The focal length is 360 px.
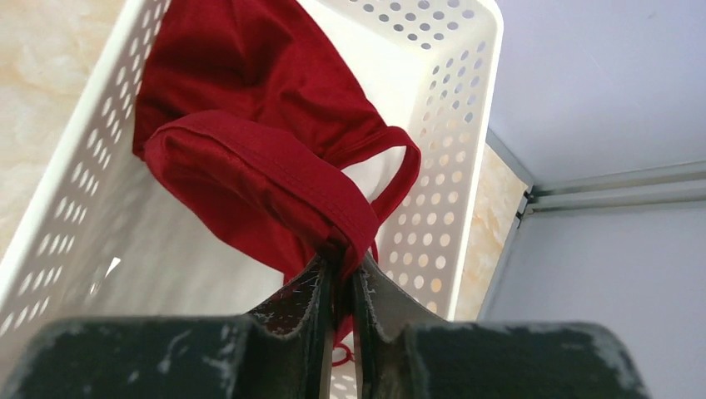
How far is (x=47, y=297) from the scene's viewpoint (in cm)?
16.2

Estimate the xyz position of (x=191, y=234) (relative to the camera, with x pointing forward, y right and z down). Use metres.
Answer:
(0.223, -0.101, 0.020)

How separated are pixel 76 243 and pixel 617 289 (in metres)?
0.42

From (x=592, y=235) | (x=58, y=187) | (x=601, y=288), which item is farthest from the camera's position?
(x=592, y=235)

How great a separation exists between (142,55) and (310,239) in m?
0.13

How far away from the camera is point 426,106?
0.30 meters

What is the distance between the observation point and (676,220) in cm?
32.8

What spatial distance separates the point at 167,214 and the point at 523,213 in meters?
0.38

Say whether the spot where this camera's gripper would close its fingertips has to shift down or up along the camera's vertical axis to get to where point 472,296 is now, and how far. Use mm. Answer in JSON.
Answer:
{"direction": "down", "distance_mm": 71}

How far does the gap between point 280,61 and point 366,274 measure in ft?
0.54

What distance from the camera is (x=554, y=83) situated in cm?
32.5

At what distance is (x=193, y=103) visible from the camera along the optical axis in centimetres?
20.6

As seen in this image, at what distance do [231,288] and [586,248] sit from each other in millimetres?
357

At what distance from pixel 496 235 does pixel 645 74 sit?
0.598 feet

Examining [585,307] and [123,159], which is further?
[585,307]

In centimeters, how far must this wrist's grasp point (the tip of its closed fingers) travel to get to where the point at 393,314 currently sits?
7.2

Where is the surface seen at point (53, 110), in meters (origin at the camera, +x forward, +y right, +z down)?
(0.196, -0.165, -0.050)

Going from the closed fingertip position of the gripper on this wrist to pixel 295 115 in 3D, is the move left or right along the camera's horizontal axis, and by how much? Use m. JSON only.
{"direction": "left", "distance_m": 0.033}

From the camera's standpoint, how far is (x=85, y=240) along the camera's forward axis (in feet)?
0.63

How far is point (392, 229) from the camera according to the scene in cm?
28.4

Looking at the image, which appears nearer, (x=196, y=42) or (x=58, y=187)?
(x=58, y=187)

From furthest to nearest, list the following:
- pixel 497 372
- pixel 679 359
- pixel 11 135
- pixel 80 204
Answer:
1. pixel 679 359
2. pixel 11 135
3. pixel 80 204
4. pixel 497 372

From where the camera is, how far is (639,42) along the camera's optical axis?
264mm

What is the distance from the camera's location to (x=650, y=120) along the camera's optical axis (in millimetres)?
311

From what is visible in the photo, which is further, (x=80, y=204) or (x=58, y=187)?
(x=80, y=204)

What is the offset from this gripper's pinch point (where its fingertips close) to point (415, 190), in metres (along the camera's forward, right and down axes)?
(0.129, 0.051, -0.029)

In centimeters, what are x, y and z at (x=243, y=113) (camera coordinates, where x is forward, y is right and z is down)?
(22.0, -6.7, -5.4)
